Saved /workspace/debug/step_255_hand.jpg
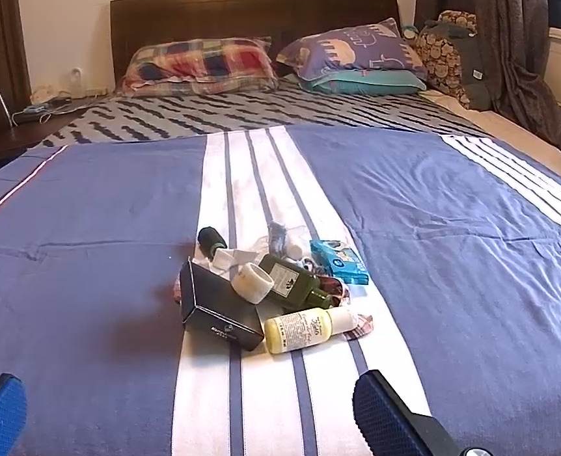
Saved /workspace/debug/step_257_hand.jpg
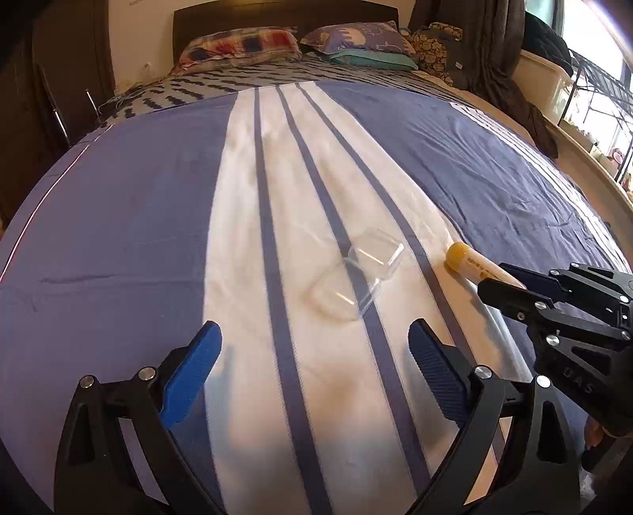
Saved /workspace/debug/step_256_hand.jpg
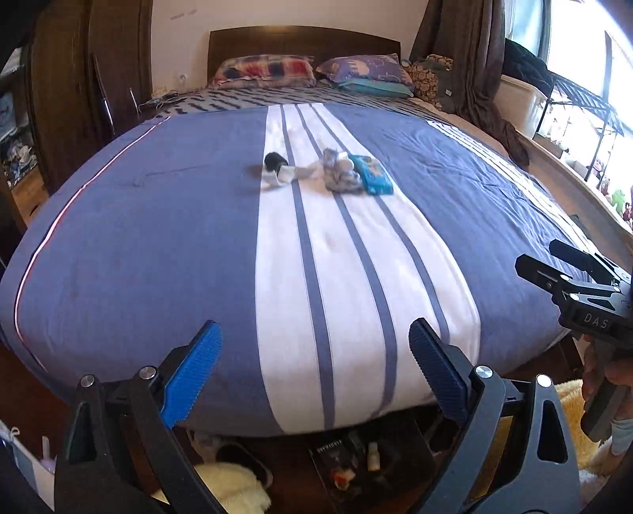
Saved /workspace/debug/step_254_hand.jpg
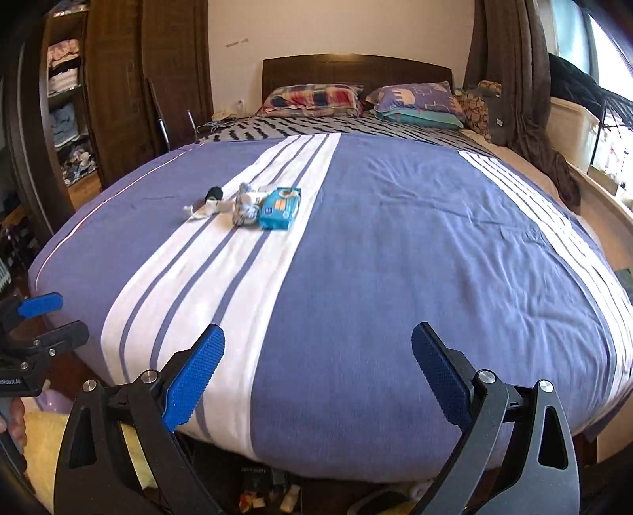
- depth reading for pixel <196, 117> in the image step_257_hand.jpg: 363 mm
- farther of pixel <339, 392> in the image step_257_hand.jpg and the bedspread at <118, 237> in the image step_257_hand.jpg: The bedspread at <118, 237> in the image step_257_hand.jpg
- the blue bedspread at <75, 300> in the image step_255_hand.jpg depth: 384 mm
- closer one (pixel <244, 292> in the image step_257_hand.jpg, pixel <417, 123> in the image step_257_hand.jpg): Pixel <244, 292> in the image step_257_hand.jpg
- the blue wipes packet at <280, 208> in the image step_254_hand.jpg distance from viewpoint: 315 mm
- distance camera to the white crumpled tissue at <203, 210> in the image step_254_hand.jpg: 368 mm
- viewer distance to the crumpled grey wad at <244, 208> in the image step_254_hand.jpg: 309 mm
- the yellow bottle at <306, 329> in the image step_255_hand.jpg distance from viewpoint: 327 mm
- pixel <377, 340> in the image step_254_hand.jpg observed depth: 177 mm
